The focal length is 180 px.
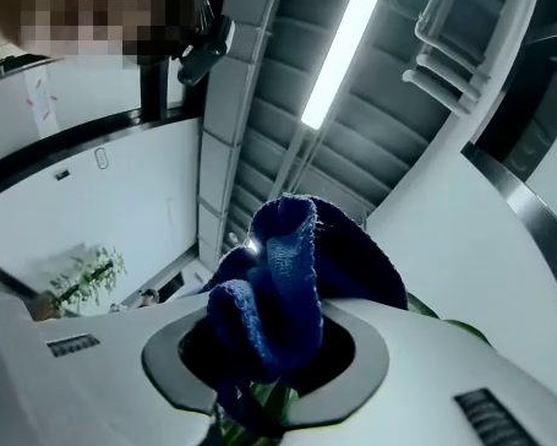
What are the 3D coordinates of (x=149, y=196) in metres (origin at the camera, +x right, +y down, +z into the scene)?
(-2.061, -0.360, 2.596)

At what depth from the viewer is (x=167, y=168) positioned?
8.411 feet

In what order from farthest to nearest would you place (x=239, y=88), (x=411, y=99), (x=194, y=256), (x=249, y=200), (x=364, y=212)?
(x=194, y=256)
(x=249, y=200)
(x=364, y=212)
(x=239, y=88)
(x=411, y=99)

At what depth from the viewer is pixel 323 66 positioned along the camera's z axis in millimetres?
1152

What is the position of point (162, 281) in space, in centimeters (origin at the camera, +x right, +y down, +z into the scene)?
(-280.6, 150.8, 410.6)

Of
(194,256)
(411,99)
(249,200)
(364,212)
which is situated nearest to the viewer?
(411,99)

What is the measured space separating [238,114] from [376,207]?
6.148 ft

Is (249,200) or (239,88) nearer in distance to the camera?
(239,88)

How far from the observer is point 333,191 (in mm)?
2166

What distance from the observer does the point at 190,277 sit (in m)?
5.123

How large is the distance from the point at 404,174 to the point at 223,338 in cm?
208.5

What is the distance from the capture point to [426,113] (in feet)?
3.932

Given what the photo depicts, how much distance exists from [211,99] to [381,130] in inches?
75.21

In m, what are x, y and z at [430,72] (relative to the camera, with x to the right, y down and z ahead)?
(1.246, -1.130, 0.936)

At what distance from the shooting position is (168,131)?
214.9cm

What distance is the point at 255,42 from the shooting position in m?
1.187

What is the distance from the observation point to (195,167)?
10.285 ft

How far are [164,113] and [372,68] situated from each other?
2.407 metres

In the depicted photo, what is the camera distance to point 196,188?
11.619 feet

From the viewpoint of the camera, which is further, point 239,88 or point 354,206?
point 354,206

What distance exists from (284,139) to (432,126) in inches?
61.81

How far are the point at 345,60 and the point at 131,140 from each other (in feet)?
8.089

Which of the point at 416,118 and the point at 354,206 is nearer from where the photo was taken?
the point at 416,118
